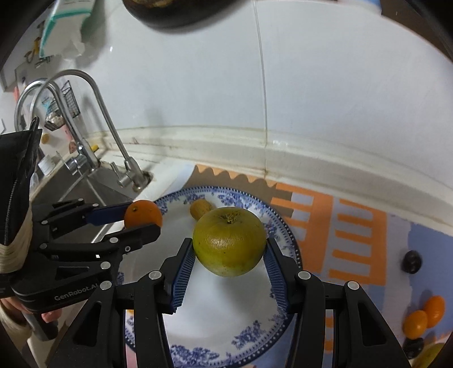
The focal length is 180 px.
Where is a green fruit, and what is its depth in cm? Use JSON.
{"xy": [229, 241], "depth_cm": 9.7}
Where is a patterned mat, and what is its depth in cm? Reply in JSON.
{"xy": [359, 226], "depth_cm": 16.5}
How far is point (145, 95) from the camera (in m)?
0.26
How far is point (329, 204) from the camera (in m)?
0.19
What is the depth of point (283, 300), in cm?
6.6
